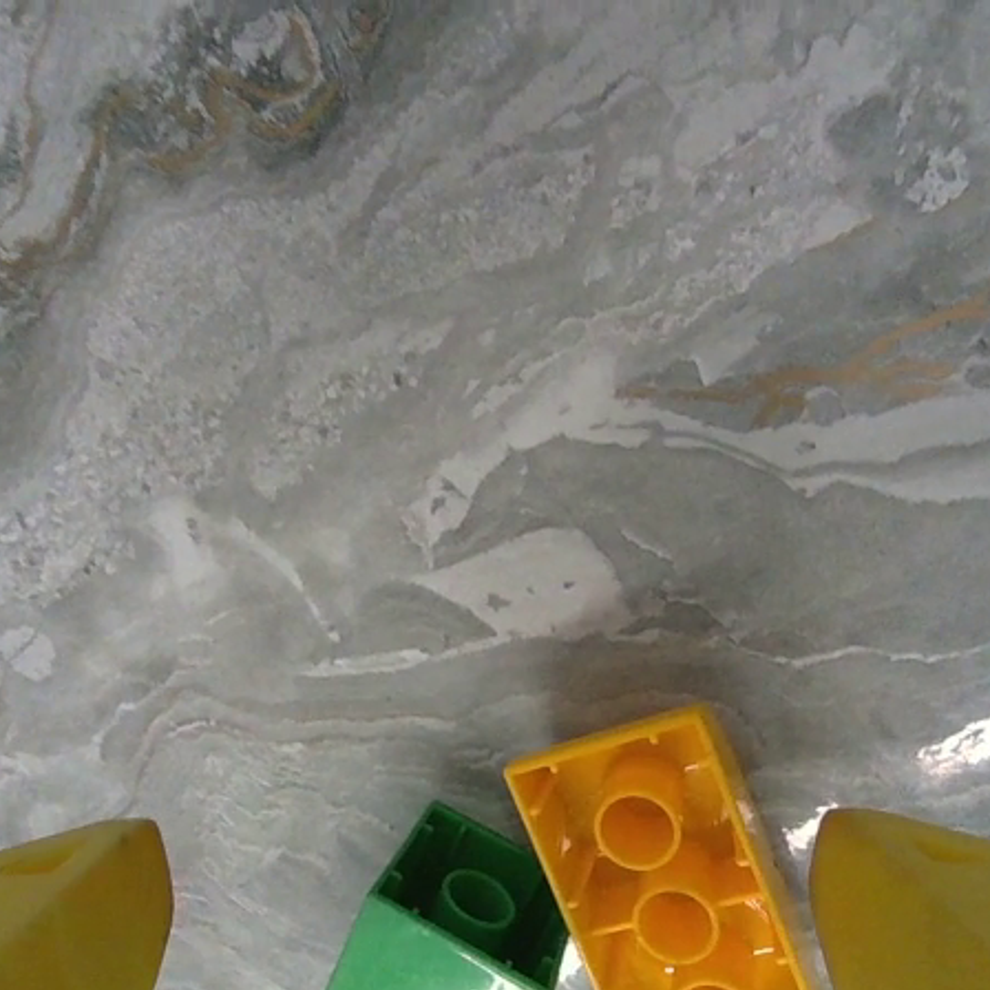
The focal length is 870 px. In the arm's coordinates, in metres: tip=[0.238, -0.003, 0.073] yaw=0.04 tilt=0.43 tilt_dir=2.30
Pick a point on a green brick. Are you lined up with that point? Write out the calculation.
Green brick: at (447, 966)
Spot straight below the gripper: (566, 727)
Gap right in the image: about -0.016 m
Gap up in the image: about -0.035 m
Image right, in the arm's axes = (cos(yaw), sin(yaw)) = (cos(0.04), sin(0.04)) = (0.999, 0.040)
Image up, in the arm's axes = (-sin(yaw), cos(yaw)) = (-0.040, 0.999)
Move = gap right * image right + gap up * image up = -0.016 * (0.999, 0.040) + (-0.035) * (-0.040, 0.999) = (-0.015, -0.036) m
Goal = tip + move = (0.238, -0.003) + (-0.015, -0.036) = (0.223, -0.039) m
Length of the move = sqrt((-0.015)^2 + (-0.036)^2) = 0.039 m
Lined up (within 0.02 m)? 0.039 >= 0.02, so no
